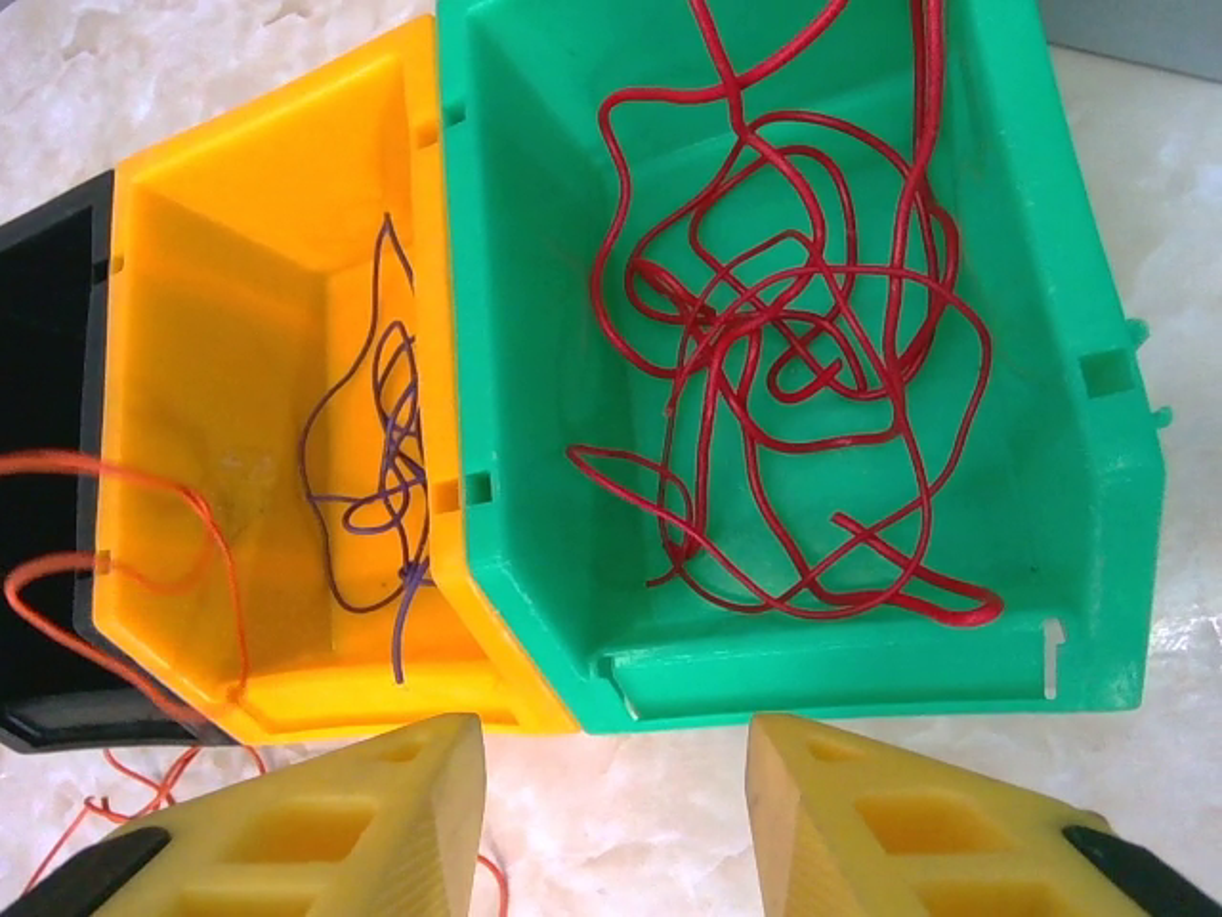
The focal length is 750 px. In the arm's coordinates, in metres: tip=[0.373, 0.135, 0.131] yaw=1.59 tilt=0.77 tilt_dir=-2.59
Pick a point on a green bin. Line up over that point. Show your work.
Green bin: at (1070, 438)
Spot straight below the gripper: (771, 691)
Gap right in the picture ≈ 0.059 m
Gap up in the picture ≈ 0.044 m
Picture right, in the arm's axes = (cos(yaw), sin(yaw)) = (cos(1.59), sin(1.59)) = (-0.019, 1.000)
Picture up, in the arm's axes = (-sin(yaw), cos(yaw)) = (-1.000, -0.019)
Move = gap right × picture right + gap up × picture up = 0.059 × (-0.019, 1.000) + 0.044 × (-1.000, -0.019) = (-0.045, 0.058) m
Target = tip + move = (0.373, 0.135) + (-0.045, 0.058) = (0.328, 0.193) m
Distance to move = √((-0.045)² + 0.058²) = 0.073 m
Lined up to begin with (within 0.02 m)? 0.073 ≥ 0.02, so no
